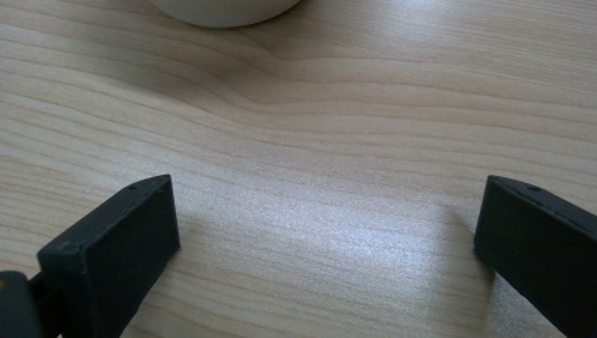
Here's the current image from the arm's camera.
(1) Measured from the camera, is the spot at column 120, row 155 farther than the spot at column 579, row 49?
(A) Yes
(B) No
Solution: B
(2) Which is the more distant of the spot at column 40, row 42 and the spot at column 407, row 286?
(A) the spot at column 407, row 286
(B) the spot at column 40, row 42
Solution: B
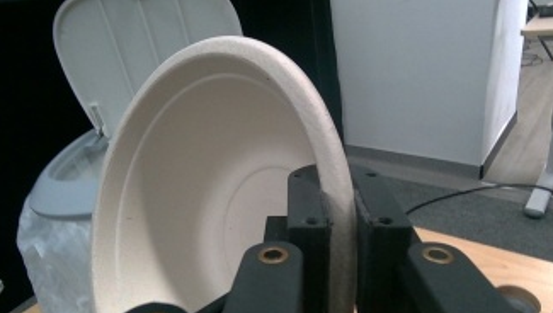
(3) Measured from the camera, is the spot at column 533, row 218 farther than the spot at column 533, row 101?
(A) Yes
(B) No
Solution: B
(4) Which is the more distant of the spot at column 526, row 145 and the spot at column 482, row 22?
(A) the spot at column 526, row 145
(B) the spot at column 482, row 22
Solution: A
